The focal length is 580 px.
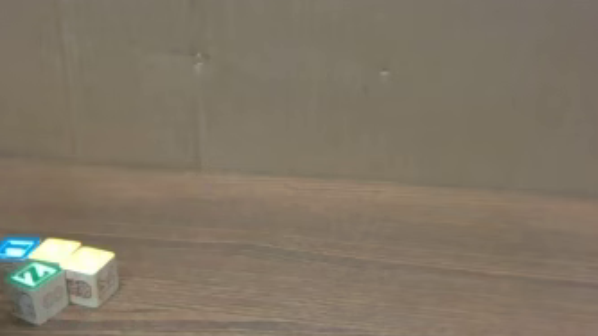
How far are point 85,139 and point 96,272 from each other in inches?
11.11

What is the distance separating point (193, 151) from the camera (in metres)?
0.636

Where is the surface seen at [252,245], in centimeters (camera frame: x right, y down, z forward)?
(-4.1, 6.7, 50.0)

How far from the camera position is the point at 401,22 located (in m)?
0.561

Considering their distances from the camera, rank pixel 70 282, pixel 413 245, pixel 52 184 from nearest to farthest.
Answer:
pixel 70 282
pixel 413 245
pixel 52 184

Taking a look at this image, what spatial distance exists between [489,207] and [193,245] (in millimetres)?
290

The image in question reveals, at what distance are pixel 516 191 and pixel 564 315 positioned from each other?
205mm

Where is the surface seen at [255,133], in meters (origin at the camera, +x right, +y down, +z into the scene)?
(-0.046, -0.036, 0.620)

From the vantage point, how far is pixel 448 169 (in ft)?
2.002

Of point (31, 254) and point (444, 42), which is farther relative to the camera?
point (444, 42)

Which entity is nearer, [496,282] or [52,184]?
[496,282]

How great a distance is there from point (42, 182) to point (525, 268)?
47.8 centimetres

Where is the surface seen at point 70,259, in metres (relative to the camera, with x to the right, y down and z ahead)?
(-0.167, 0.067, 0.414)

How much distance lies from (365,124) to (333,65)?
69 millimetres

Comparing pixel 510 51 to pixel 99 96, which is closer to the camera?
pixel 510 51

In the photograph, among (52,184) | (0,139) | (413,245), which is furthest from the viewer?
(0,139)

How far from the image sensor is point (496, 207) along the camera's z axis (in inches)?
22.79

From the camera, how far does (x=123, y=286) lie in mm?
437

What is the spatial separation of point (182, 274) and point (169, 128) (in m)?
0.220

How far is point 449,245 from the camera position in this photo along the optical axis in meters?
0.510

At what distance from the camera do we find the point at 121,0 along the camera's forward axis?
58.4 cm

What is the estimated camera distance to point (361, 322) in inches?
16.10

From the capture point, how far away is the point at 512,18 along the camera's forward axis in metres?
0.547
